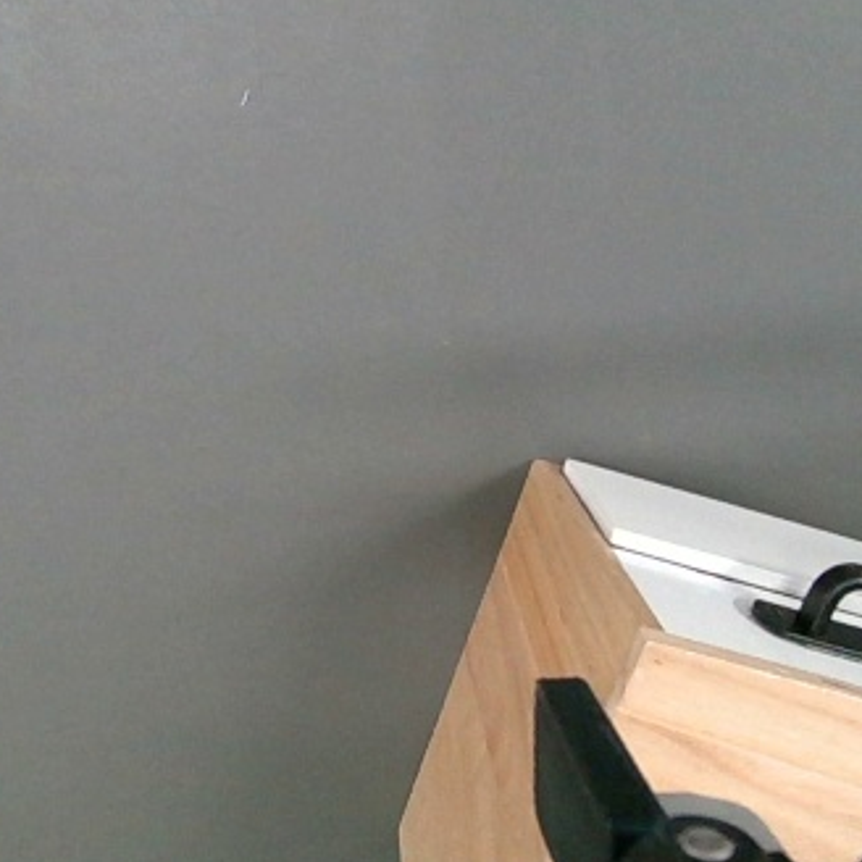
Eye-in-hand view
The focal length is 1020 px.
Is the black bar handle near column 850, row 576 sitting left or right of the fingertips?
Right, I think.
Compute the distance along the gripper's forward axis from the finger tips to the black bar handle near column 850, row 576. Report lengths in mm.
252 mm more.
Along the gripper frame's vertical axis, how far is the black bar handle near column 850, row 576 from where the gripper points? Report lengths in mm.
It's 48 mm down.
